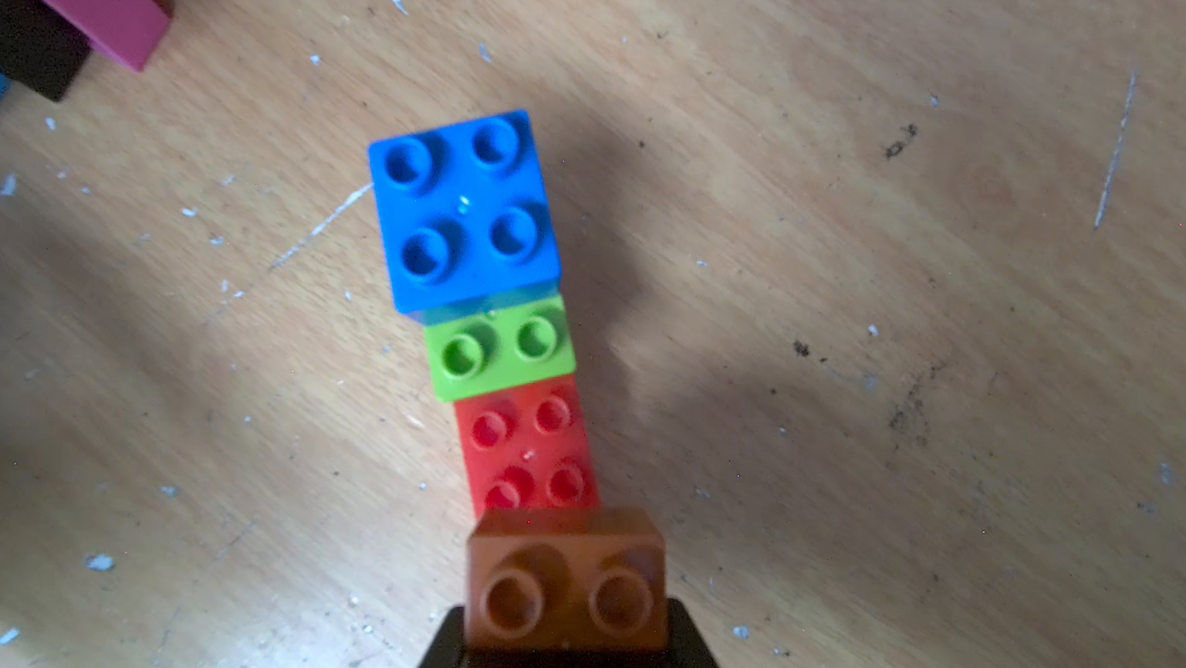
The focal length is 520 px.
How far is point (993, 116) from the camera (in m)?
0.165
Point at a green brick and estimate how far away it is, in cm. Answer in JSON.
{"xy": [505, 348], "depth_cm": 11.3}
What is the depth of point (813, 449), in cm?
15.2
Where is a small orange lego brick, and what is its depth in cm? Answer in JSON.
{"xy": [566, 574], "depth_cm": 7.9}
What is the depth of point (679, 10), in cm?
16.7
